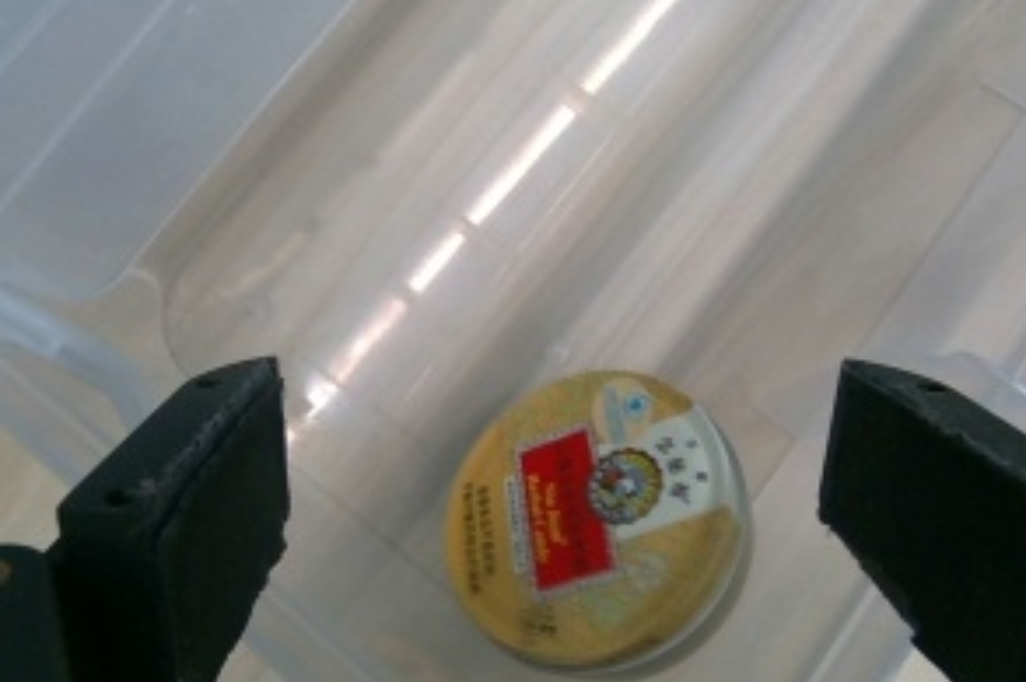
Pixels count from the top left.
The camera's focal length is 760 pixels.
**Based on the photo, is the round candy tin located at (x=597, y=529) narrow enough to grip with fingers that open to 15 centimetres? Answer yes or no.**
yes

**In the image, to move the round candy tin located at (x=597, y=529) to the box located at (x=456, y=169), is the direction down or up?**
up

